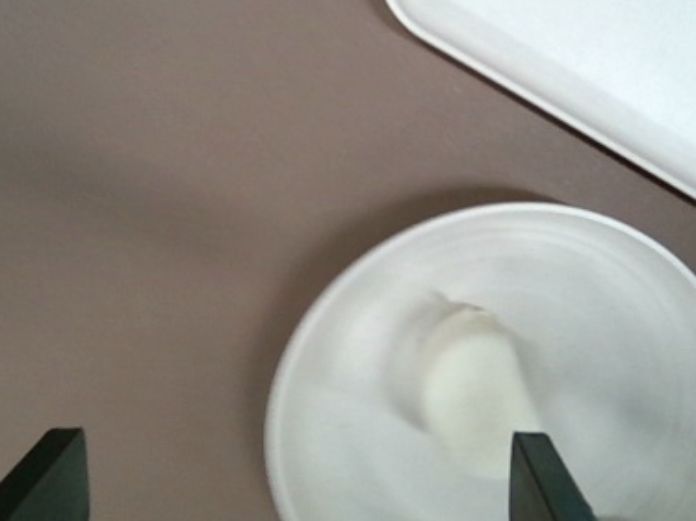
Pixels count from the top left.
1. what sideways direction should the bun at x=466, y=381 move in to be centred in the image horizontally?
left
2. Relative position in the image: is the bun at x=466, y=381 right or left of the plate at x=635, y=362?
left
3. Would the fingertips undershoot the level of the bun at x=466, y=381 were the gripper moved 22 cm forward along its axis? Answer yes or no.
no
